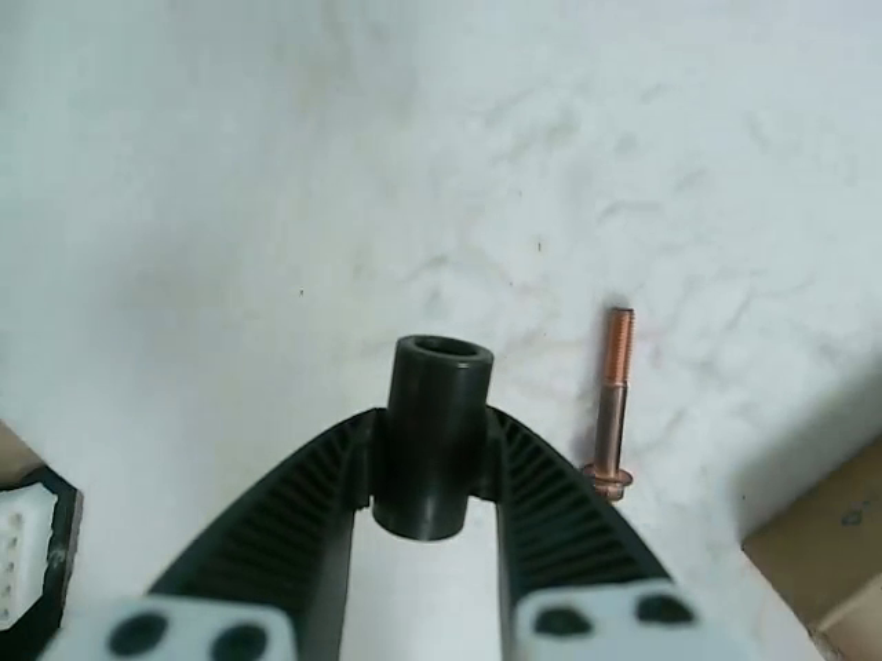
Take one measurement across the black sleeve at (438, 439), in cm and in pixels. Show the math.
True size ≈ 2.2 cm
Edges: (380, 430), (484, 447)
Size in the image = sqrt((484 - 380)^2 + (447 - 430)^2) = 105 px
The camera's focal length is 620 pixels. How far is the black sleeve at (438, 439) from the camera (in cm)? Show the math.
Distance = focal length * true size / size in the image = 620 * 2.2 / 105 = 13.0 cm
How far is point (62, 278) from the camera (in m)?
0.23
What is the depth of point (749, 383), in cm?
23.7
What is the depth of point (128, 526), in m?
0.26
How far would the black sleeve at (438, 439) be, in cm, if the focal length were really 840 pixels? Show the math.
Distance = focal length * true size / size in the image = 840 * 2.2 / 105 = 17.6 cm
